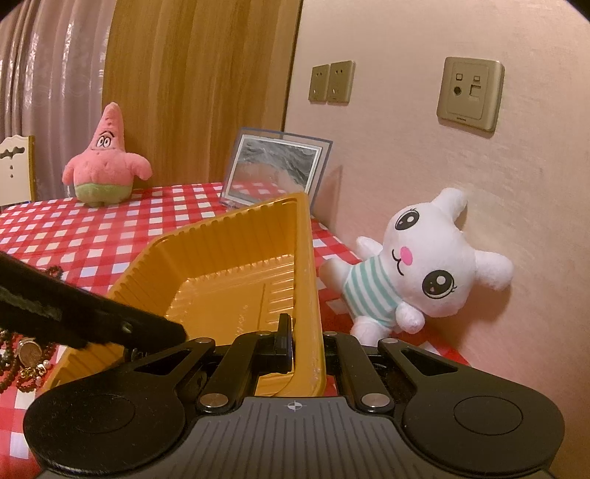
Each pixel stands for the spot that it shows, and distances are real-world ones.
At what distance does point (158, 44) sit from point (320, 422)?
787mm

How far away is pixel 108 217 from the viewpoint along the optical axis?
0.492 meters

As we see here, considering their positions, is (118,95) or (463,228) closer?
(463,228)

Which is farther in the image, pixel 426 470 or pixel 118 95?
pixel 118 95

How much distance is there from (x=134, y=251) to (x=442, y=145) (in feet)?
1.556

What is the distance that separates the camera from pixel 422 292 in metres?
0.230

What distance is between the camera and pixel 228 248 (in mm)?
310

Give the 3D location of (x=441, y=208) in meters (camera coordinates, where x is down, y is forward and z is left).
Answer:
(-0.049, 0.256, -0.155)

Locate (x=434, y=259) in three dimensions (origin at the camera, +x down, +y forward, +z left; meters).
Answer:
(0.004, 0.222, -0.125)

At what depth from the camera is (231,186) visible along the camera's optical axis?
0.563 meters

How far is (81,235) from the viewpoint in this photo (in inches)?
16.42

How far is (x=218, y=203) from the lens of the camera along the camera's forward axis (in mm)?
604

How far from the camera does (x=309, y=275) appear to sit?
5.77 inches

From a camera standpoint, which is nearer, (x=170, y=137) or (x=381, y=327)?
(x=381, y=327)

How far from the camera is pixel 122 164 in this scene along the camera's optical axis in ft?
1.680

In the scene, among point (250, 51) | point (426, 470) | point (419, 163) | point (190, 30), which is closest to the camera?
point (426, 470)

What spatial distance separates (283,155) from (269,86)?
314mm

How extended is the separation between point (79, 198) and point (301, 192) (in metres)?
0.572

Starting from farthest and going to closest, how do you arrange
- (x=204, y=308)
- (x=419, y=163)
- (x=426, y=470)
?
(x=419, y=163) > (x=204, y=308) > (x=426, y=470)

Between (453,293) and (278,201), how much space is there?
19.7 centimetres

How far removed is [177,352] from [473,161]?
1.053 ft

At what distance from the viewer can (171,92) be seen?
1.844 ft

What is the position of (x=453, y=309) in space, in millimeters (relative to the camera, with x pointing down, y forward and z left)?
(51, 224, -150)
